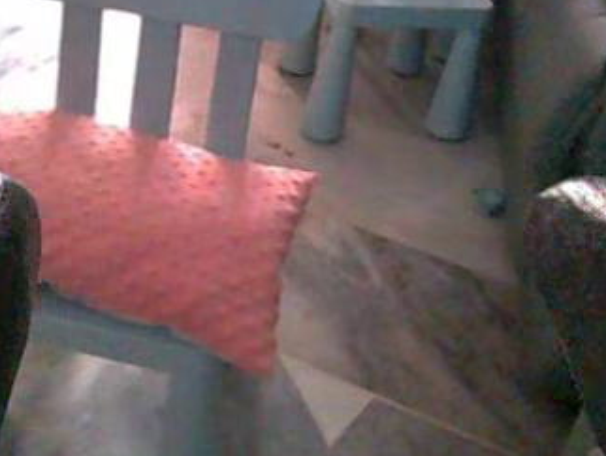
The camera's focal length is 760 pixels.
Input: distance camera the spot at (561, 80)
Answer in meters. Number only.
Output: 0.995
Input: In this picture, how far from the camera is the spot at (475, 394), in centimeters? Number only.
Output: 110.9
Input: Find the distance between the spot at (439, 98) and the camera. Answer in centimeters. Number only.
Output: 153.2
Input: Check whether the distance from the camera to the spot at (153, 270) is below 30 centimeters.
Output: No.
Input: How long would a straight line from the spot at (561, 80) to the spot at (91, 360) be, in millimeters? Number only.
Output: 717
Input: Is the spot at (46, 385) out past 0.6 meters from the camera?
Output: Yes.
